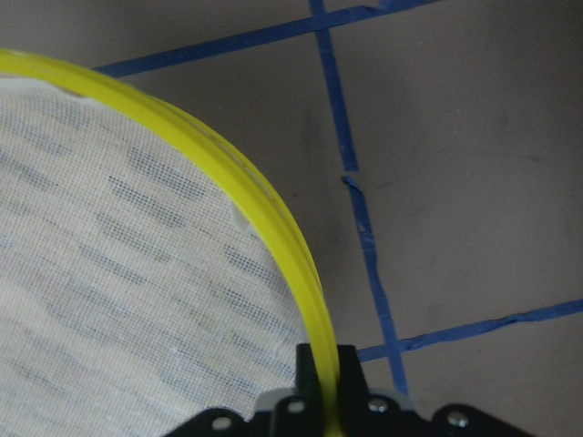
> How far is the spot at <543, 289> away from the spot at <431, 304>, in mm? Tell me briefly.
About 83 mm.
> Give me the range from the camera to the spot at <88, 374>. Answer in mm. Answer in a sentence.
I'd estimate 166 mm.
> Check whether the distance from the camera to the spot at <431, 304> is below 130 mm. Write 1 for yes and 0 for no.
0
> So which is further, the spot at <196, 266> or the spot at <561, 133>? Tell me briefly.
The spot at <561, 133>, by depth.
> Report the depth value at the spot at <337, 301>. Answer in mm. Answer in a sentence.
I'd say 311 mm.
